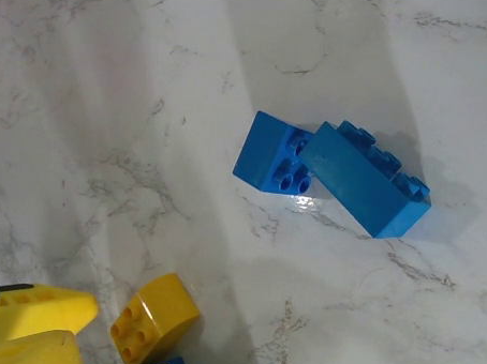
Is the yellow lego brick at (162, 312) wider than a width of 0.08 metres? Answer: no
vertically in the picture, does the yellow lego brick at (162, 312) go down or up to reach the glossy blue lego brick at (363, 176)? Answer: up
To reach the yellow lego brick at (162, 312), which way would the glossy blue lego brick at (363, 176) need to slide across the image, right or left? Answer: left
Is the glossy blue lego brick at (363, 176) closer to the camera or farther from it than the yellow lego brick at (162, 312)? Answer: closer
